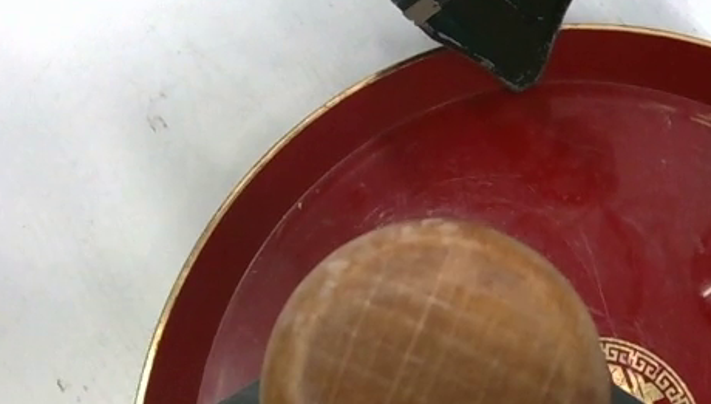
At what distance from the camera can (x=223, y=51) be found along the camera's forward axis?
0.288 m

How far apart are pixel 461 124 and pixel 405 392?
20.3cm

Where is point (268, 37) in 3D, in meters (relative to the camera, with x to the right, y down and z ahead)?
(-0.035, -0.067, 0.288)

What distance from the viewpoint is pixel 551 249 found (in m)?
0.243

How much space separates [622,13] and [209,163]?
0.179 meters

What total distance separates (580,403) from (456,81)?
20.4 centimetres

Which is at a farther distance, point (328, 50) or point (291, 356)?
point (328, 50)

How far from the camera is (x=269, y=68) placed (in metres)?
0.282

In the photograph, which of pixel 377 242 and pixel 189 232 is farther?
pixel 189 232

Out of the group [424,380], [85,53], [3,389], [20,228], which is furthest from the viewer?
[85,53]

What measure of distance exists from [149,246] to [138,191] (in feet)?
0.076

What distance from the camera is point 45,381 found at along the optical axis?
0.803 feet

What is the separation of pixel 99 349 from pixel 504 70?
0.576ft

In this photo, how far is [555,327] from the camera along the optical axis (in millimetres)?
73

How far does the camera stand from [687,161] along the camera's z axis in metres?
0.250

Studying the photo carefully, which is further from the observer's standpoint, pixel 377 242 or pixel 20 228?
pixel 20 228

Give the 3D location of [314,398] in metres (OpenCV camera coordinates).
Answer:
(-0.004, 0.021, 0.072)

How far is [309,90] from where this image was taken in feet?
0.906

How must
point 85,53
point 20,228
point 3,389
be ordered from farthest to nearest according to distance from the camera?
point 85,53, point 20,228, point 3,389

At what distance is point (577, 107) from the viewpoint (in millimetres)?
262

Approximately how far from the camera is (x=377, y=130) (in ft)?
0.864

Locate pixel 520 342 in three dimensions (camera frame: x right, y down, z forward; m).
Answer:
(0.018, 0.016, 0.072)
